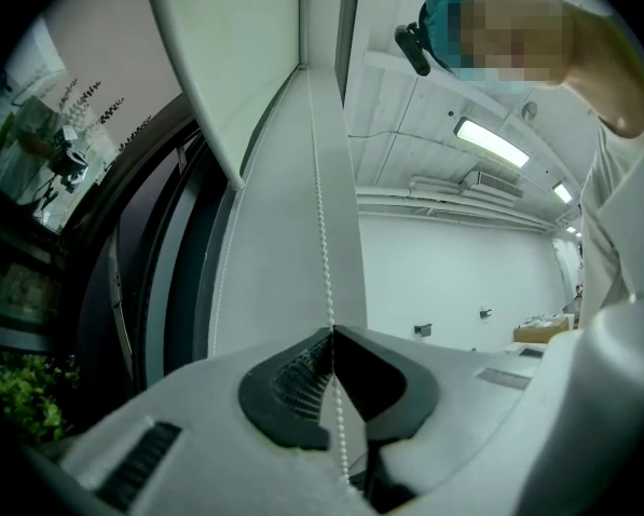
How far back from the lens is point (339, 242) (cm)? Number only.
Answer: 25.0
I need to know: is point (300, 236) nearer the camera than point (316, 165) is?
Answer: yes
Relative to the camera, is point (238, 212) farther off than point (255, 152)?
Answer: no
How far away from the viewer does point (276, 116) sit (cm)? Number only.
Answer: 37.6
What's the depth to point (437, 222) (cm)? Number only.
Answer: 197.4
